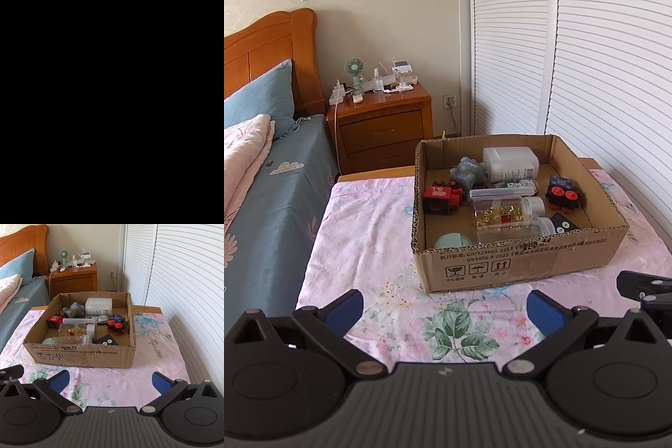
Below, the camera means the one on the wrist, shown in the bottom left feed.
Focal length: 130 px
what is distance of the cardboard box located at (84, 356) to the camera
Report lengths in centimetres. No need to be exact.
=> 26
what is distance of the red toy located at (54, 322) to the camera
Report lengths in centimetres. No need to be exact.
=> 34
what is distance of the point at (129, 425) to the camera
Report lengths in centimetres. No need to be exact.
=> 4
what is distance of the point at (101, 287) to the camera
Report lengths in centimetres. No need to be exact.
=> 158
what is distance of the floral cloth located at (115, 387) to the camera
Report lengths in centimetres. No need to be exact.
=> 26
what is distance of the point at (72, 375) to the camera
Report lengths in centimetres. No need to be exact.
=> 28
